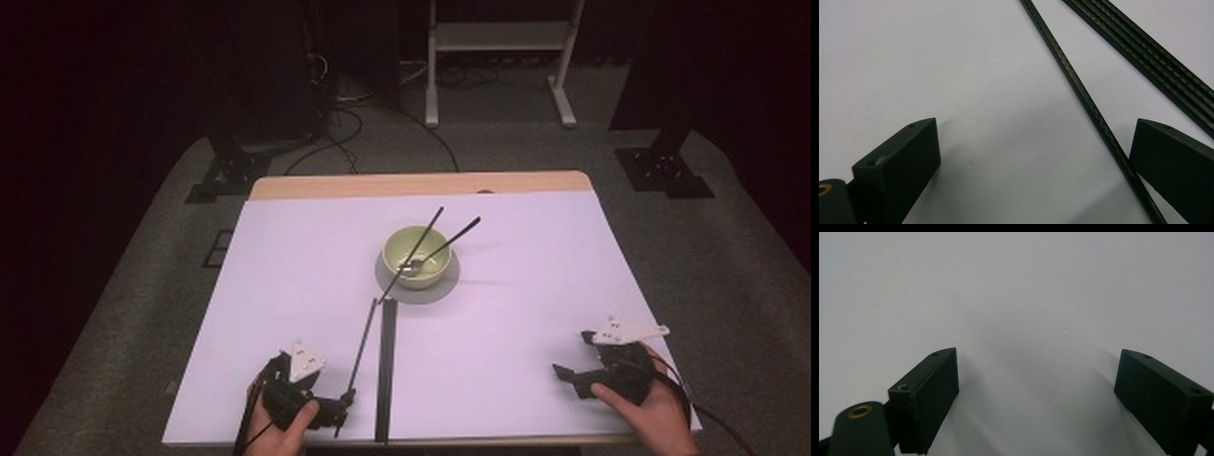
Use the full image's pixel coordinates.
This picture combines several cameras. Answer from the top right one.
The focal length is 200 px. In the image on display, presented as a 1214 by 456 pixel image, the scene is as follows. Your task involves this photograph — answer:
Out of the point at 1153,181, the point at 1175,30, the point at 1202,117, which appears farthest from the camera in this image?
the point at 1175,30

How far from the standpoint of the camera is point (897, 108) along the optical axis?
0.369 ft

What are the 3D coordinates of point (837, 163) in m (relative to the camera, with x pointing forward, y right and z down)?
(0.101, -0.090, 0.025)

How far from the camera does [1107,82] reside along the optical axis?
0.12 m

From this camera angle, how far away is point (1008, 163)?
99 millimetres

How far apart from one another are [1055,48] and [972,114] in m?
0.07

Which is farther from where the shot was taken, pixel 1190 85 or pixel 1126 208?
pixel 1190 85

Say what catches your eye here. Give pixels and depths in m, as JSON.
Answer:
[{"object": "thin black rod", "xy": [1079, 87], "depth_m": 0.115}]

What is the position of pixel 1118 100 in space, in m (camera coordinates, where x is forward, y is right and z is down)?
(0.113, 0.057, -0.007)

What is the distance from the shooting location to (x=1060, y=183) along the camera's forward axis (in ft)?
0.31

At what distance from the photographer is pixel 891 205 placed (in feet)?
0.19

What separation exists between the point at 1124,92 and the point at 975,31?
3.96 inches

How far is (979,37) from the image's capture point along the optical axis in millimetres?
132

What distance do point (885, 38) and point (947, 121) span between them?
78 mm

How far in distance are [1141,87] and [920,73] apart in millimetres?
131

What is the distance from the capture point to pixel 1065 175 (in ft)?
0.32

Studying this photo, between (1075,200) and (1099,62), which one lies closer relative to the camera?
(1075,200)

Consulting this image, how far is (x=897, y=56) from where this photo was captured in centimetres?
12.8
